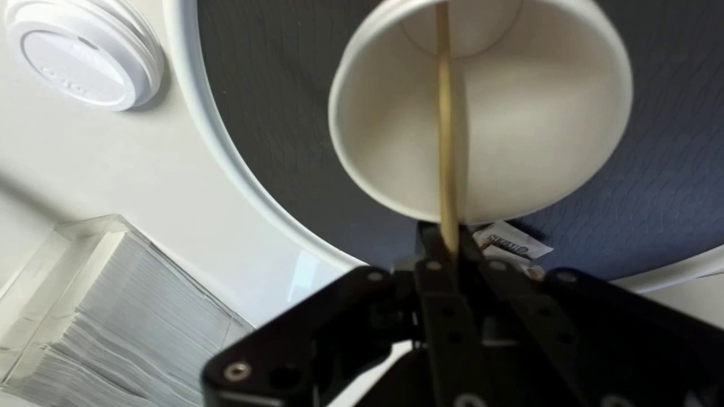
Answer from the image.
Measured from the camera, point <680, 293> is 16.0 inches away.
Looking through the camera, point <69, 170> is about 15.3 inches away.
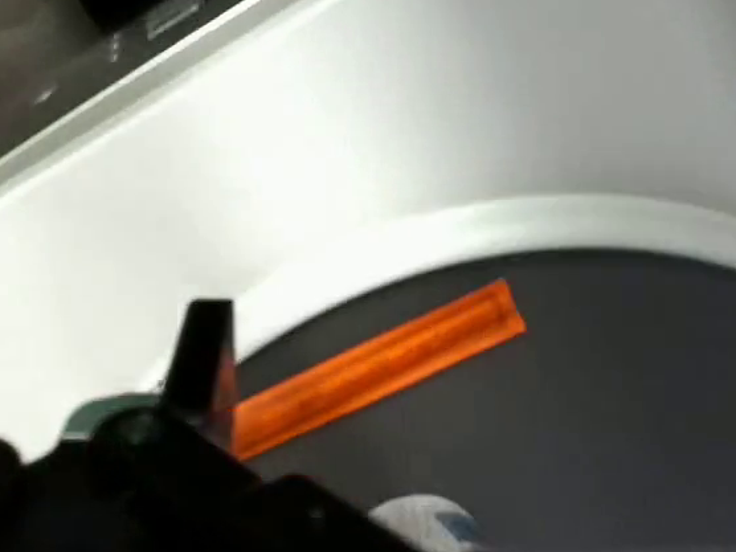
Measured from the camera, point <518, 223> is 14.9 inches away.
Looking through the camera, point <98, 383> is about 15.8 inches away.
